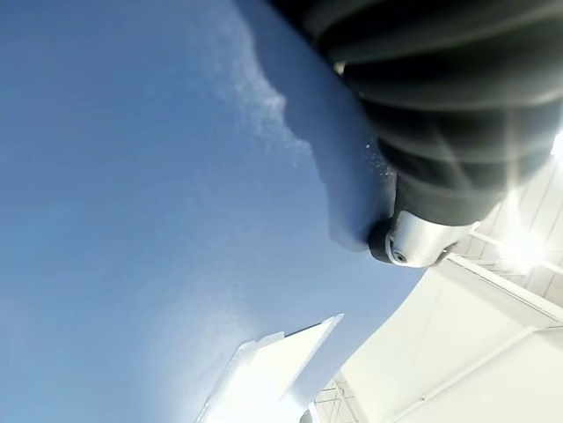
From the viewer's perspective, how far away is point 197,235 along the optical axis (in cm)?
7.9

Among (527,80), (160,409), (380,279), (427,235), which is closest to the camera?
(527,80)

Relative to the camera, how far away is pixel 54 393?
0.083 m

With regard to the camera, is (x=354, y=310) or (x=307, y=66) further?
(x=354, y=310)

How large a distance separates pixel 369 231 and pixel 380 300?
7.0 cm

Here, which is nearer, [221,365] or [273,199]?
[273,199]

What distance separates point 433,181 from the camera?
0.230ft

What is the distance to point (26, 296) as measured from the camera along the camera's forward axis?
6.3 cm

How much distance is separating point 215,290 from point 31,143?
6.6 centimetres

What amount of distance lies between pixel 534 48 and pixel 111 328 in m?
0.112

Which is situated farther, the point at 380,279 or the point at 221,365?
the point at 380,279

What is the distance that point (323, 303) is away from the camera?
0.468 ft

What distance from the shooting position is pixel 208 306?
0.102 m

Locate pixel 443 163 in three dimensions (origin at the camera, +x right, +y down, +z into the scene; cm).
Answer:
(3.6, -1.4, 6.4)

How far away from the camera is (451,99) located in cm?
5.0

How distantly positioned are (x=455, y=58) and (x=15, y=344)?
0.112 m

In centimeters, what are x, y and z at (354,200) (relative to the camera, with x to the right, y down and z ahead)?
(2.5, -1.0, 10.1)

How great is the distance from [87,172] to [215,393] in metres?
0.126

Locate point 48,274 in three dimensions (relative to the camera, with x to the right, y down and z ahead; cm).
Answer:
(-5.4, 1.1, 6.3)

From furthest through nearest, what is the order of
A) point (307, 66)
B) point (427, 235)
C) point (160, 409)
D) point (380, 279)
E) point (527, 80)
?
point (380, 279) > point (160, 409) > point (427, 235) > point (307, 66) > point (527, 80)

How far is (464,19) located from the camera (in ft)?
0.138

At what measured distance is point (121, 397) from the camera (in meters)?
0.102

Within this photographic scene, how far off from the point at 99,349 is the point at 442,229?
0.109 m
